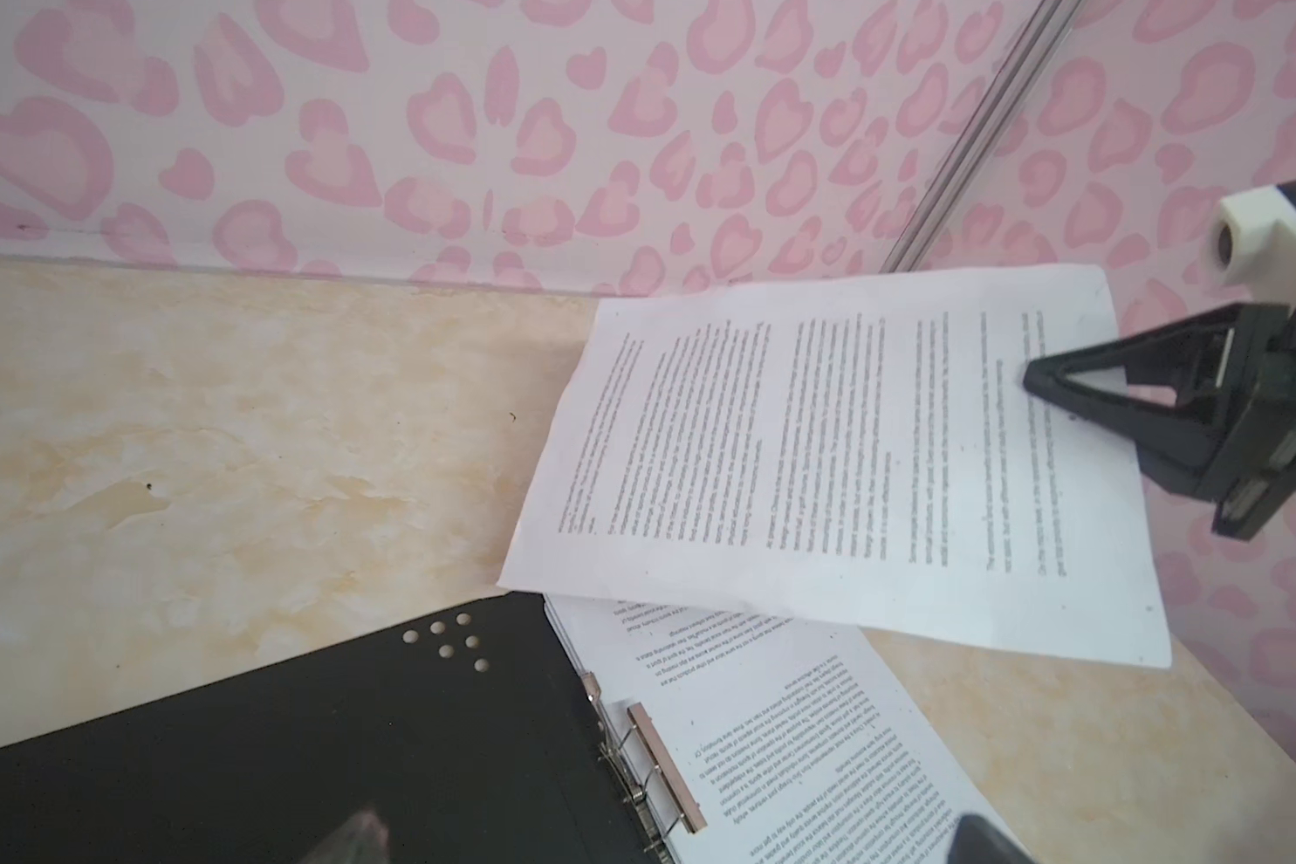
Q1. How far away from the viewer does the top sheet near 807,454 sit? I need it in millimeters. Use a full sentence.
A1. From the viewpoint of this photo, the top sheet near 807,454 is 316 millimeters away.

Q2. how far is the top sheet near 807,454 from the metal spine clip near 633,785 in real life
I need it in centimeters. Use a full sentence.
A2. The segment joining the metal spine clip near 633,785 and the top sheet near 807,454 has a length of 19.2 centimeters.

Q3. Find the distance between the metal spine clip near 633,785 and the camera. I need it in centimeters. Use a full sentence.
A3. The metal spine clip near 633,785 is at a depth of 31.8 centimeters.

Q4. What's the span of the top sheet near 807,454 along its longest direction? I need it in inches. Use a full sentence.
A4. The object referred to as the top sheet near 807,454 is roughly 12.4 inches long.

